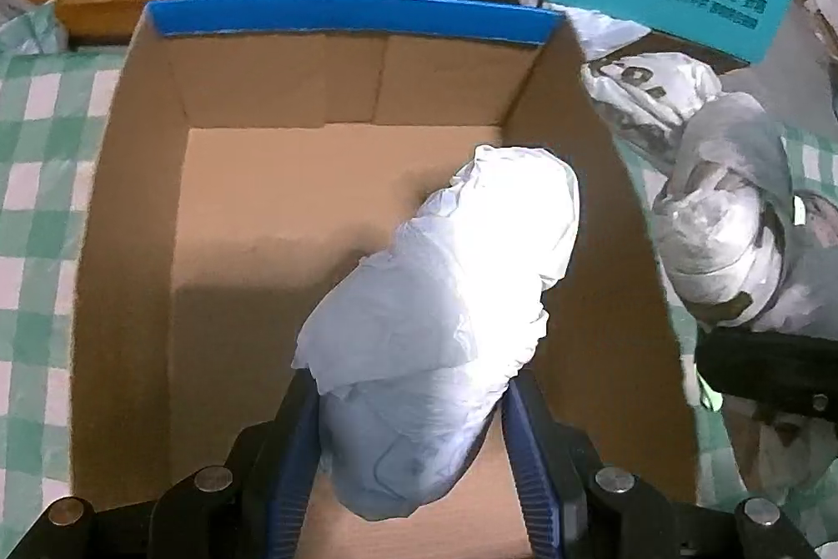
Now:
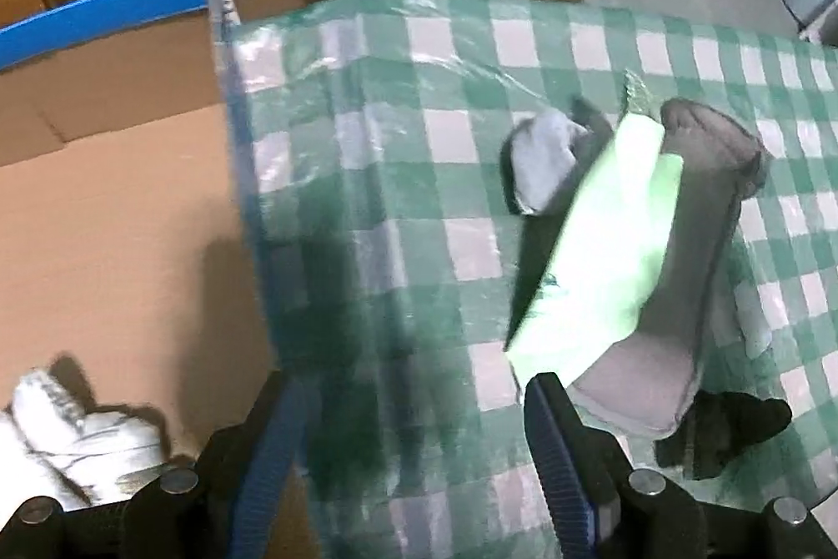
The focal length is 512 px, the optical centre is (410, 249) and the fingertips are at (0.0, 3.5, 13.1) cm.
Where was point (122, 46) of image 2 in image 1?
[450, 52]
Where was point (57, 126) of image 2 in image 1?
[332, 104]
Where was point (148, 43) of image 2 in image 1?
[470, 57]
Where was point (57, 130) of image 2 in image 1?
[330, 108]
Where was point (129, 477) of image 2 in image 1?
[454, 466]
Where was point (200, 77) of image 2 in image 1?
[487, 100]
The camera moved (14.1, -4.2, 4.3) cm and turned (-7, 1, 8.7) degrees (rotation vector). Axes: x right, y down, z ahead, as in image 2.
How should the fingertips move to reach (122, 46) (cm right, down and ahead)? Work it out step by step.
In image 1: (450, 52)
Lens distortion: too large to triangulate
Estimated depth ≈ 21.0 cm
Right of the camera ≈ -14.3 cm
Down from the camera ≈ -10.1 cm
From the fingertips = (right, down, depth) − fingertips = (-14.3, -10.1, 21.0) − (0.0, 3.5, 13.1) = (-14.3, -13.6, 7.9) cm
Would the fingertips close on that exact spot? no
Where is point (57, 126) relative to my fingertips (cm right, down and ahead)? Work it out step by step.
In image 1: (332, 104)
Lens distortion: too large to triangulate
Estimated depth ≈ 24.7 cm
Right of the camera ≈ -21.2 cm
Down from the camera ≈ -7.4 cm
From the fingertips = (right, down, depth) − fingertips = (-21.2, -7.4, 24.7) − (0.0, 3.5, 13.1) = (-21.2, -10.9, 11.6) cm
Would the fingertips close on that exact spot? no
